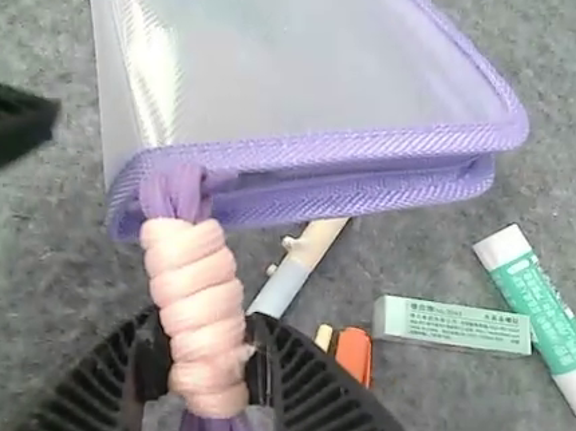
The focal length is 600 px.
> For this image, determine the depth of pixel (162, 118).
157 millimeters
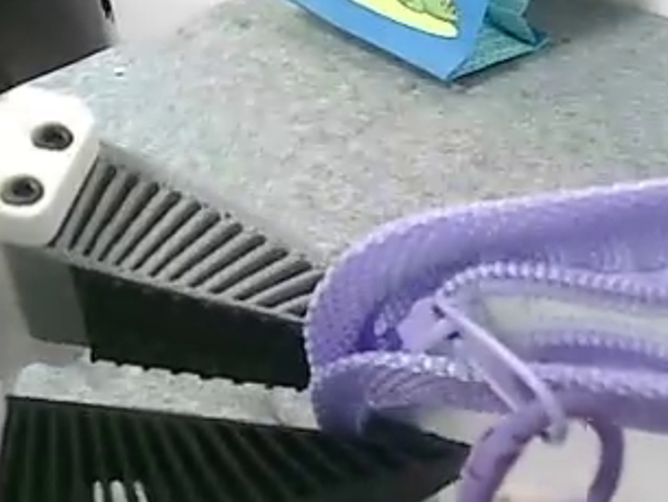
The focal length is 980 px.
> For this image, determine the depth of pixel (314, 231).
491 millimeters
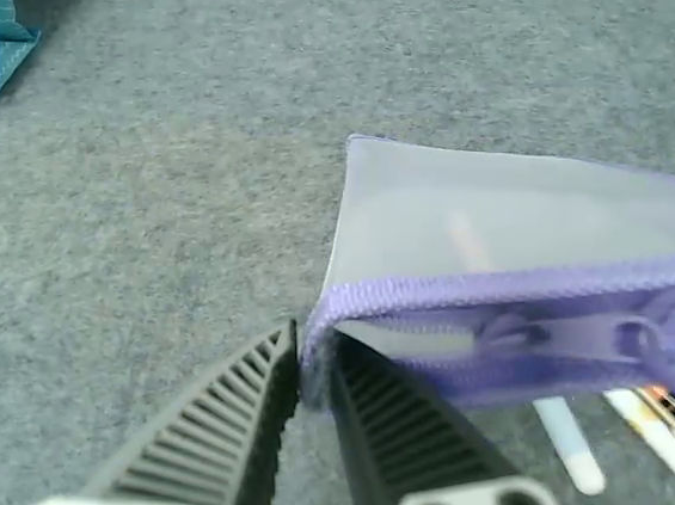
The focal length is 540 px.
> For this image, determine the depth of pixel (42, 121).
348 millimeters
